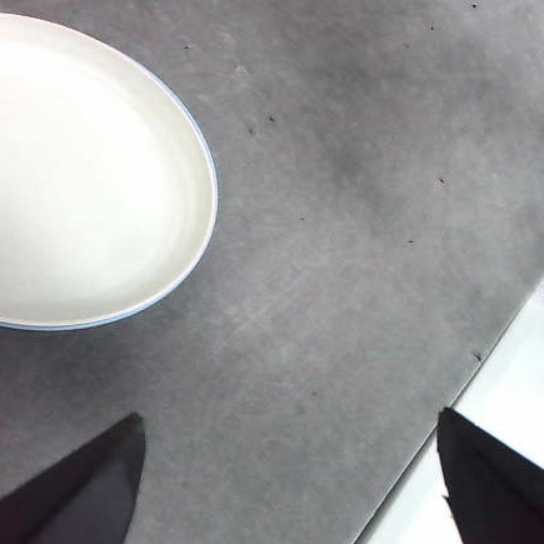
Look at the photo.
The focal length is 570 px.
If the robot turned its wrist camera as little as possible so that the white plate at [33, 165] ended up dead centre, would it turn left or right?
Left.
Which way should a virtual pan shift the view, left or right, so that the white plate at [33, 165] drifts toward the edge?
Right.
